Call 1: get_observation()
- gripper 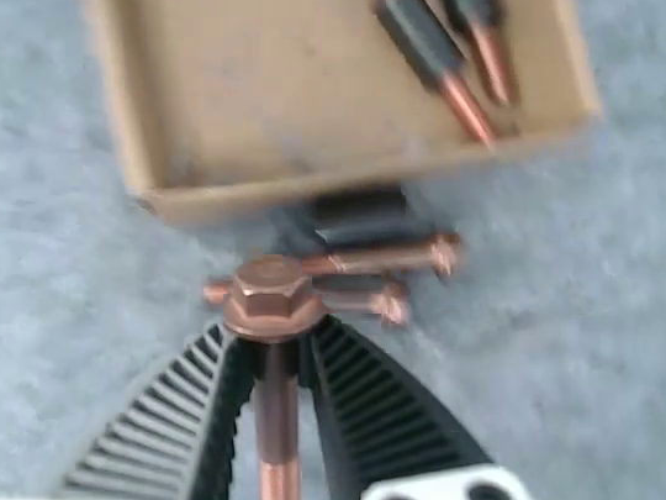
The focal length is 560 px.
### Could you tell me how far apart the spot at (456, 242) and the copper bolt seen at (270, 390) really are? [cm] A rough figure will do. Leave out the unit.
10

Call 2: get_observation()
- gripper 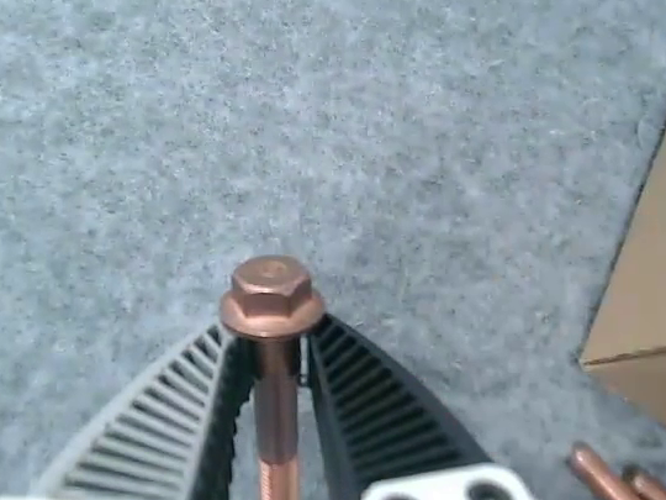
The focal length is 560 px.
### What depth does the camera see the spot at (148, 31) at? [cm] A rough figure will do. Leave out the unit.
18

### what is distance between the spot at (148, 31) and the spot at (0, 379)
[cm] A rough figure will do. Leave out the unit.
11

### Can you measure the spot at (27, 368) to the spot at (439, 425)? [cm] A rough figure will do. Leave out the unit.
11

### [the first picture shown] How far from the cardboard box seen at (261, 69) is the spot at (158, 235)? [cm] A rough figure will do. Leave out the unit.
7

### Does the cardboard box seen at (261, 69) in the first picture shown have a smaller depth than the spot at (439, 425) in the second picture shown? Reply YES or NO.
NO

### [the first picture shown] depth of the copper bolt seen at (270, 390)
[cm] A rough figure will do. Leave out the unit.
12

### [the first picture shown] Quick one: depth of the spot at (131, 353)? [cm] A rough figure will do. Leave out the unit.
19

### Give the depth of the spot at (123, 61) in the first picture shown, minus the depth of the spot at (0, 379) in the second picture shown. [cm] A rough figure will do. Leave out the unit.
4

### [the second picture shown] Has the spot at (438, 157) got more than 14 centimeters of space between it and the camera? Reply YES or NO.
YES

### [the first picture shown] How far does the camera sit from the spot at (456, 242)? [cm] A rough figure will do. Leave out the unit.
20

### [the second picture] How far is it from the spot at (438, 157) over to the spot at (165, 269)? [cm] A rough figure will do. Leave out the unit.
10

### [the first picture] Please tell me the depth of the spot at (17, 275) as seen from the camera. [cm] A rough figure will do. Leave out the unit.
20

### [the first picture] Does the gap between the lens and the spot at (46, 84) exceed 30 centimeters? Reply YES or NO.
NO

